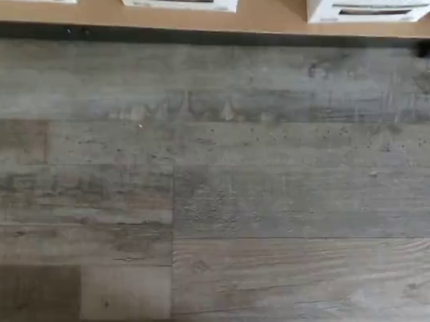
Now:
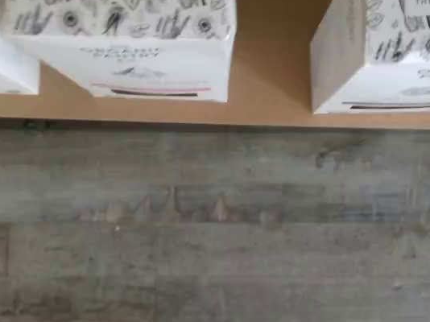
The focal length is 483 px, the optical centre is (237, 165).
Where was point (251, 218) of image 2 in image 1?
[253, 118]
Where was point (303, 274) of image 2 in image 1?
[297, 165]
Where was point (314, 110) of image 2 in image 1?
[309, 19]
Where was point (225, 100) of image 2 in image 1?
[234, 10]
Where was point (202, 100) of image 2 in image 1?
[215, 9]
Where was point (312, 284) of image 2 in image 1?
[303, 173]
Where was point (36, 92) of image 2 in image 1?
[75, 1]
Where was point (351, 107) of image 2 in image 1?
[339, 12]
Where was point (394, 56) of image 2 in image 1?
out of view
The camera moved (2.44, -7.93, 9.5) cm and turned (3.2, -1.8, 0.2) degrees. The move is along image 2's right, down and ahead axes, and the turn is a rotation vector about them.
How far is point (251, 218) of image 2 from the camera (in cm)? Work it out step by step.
Match in image 1: (253, 118)
Lens distortion: small
Corrected for the turn = (253, 118) rotated by (-3.2, 1.8, -0.2) degrees = (268, 145)
Parallax in y = 145 - 218 = -73 px
Pixels from centre = 145 - 165 = -20 px
Depth = (focal length * move down - pixels from centre * move ahead) / parallax = (483 * (-7.93) - (-20) * 9.5) / (-73) = (-3830.19 - (-190)) / (-73) = -3640.19 / (-73) = 49.9 cm
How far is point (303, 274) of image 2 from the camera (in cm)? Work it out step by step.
Match in image 1: (297, 165)
Lens distortion: small
Corrected for the turn = (297, 165) rotated by (-3.2, 1.8, -0.2) degrees = (313, 192)
Parallax in y = 192 - 274 = -82 px
Pixels from centre = 192 - 165 = 27 px
Depth = (focal length * move down - pixels from centre * move ahead) / parallax = (483 * (-7.93) - 27 * 9.5) / (-82) = (-3830.19 - 256.5) / (-82) = -4086.69 / (-82) = 49.8 cm
